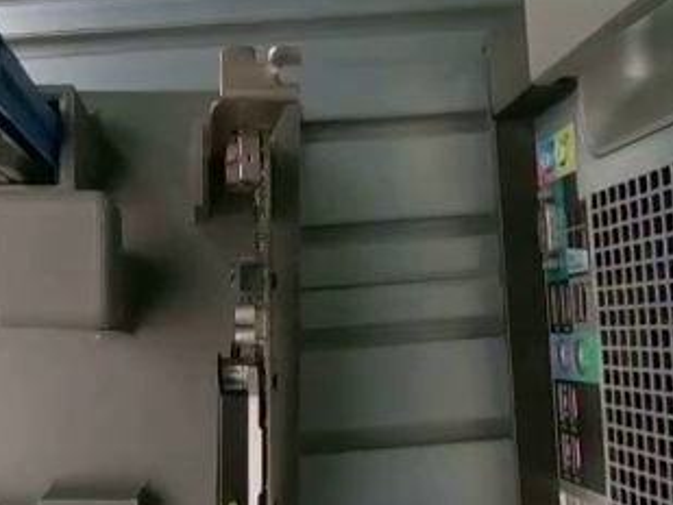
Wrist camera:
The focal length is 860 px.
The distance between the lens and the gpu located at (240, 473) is 9.5 inches.
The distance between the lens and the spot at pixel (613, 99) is 10.8 inches.
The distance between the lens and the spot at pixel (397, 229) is 13.3 inches.
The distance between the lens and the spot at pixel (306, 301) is 13.0 inches.
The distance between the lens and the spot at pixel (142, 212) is 12.6 inches.
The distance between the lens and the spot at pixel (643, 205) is 10.1 inches.
